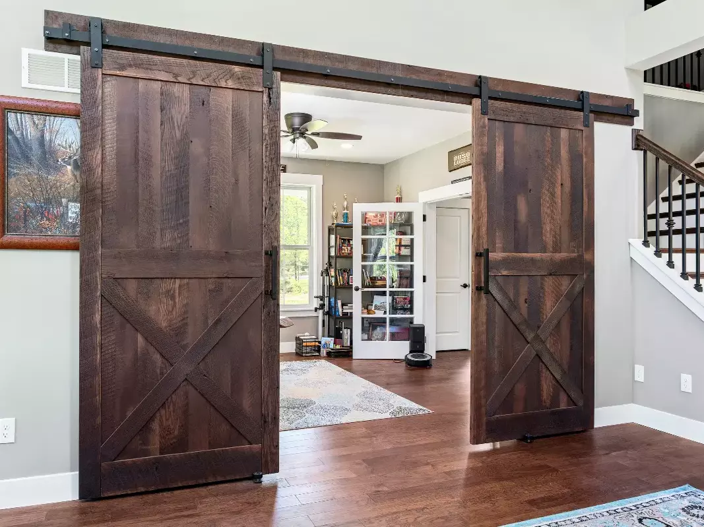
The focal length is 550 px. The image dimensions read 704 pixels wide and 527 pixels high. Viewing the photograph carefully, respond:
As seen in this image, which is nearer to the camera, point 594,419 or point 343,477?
point 343,477

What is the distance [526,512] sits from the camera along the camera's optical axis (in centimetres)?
261

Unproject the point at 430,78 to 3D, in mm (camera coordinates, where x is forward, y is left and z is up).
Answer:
(3496, -501, 1178)

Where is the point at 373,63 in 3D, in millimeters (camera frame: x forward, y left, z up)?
(3334, -128, 1216)

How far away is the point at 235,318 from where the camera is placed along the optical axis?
295cm

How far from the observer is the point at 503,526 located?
97.0 inches

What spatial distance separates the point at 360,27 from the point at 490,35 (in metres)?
0.97

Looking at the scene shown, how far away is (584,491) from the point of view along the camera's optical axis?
9.37ft

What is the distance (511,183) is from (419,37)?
3.63 ft

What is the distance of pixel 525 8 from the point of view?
383 cm

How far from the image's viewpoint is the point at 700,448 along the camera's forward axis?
3.57m

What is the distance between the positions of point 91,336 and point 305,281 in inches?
213

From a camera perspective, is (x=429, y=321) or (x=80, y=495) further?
(x=429, y=321)

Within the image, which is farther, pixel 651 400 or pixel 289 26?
pixel 651 400

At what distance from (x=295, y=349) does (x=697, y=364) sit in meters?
5.09

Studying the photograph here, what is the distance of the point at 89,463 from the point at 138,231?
116 cm

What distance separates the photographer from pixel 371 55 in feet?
11.0

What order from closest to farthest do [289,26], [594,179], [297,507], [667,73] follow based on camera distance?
[297,507]
[289,26]
[594,179]
[667,73]

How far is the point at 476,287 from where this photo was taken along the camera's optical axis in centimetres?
352

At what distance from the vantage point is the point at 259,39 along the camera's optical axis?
10.1 feet

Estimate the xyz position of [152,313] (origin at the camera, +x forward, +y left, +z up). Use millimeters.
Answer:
(2795, 1016, -256)

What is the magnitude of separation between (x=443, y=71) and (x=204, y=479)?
2.82m

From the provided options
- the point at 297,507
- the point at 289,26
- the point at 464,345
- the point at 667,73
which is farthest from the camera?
the point at 464,345
